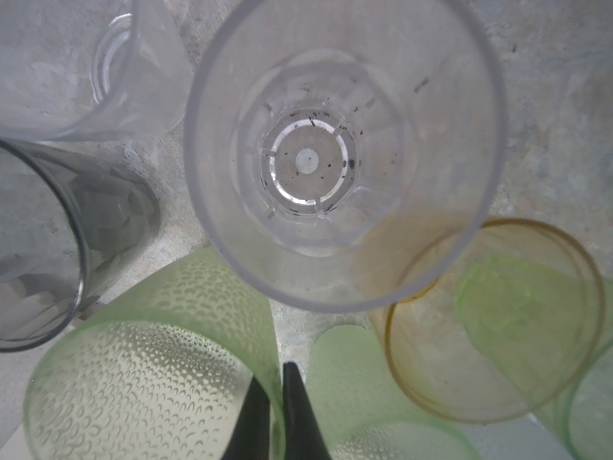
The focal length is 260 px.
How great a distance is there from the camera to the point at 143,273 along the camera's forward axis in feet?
0.531

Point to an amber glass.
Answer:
(493, 318)

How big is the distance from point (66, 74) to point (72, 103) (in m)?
0.015

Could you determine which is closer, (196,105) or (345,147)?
(196,105)

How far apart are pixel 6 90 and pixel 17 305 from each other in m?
0.123

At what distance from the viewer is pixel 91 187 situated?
90 mm

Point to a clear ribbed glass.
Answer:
(345, 159)

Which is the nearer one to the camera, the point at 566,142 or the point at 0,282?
the point at 0,282

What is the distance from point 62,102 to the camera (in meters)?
0.135

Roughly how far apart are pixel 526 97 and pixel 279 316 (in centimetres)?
19.0

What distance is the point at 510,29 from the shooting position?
153mm

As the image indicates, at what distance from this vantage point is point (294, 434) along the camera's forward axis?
6.2 centimetres

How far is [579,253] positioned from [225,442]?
142 millimetres

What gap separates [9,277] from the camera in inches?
4.13

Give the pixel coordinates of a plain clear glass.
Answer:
(27, 60)

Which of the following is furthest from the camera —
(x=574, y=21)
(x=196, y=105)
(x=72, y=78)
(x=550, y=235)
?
(x=574, y=21)

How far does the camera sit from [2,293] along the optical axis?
0.323ft

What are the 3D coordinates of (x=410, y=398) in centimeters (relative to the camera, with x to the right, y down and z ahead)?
(3.8, 5.9, 10.1)

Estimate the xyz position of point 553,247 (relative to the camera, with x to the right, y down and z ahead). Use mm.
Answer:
(81, 5, 96)

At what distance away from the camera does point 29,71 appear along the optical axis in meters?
0.130
